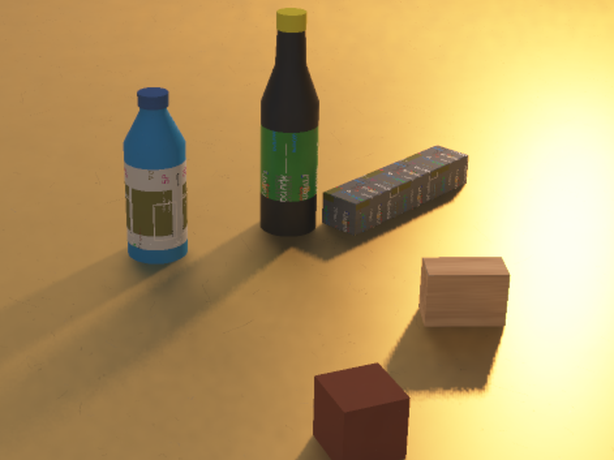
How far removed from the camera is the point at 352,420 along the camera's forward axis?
2.801ft

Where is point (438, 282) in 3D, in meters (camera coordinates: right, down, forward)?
(0.116, 0.046, 1.052)

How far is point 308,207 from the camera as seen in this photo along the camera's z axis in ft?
4.04

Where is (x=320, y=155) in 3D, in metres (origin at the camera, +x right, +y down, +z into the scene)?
(0.016, -0.091, 1.450)

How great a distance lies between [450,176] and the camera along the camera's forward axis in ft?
4.42

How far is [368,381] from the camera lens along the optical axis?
0.89m

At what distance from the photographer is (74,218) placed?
126.7 cm

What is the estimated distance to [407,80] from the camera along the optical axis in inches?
68.25

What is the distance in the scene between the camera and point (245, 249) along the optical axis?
47.52 inches

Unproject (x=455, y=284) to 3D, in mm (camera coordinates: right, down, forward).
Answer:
(132, 48, 1054)

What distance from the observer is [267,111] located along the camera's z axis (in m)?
1.19

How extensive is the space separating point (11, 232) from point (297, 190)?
301 millimetres

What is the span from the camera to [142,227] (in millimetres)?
1158
